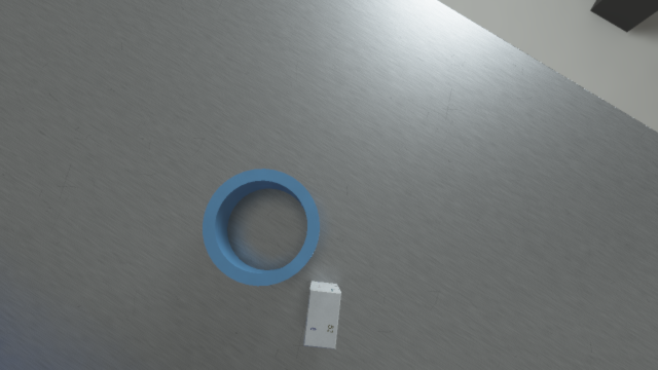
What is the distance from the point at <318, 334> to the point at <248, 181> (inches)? 5.3 inches
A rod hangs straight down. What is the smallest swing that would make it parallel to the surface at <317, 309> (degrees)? 90 deg
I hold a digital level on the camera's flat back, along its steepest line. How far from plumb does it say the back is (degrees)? 81 deg
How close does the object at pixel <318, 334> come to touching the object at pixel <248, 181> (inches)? 0.6 inches
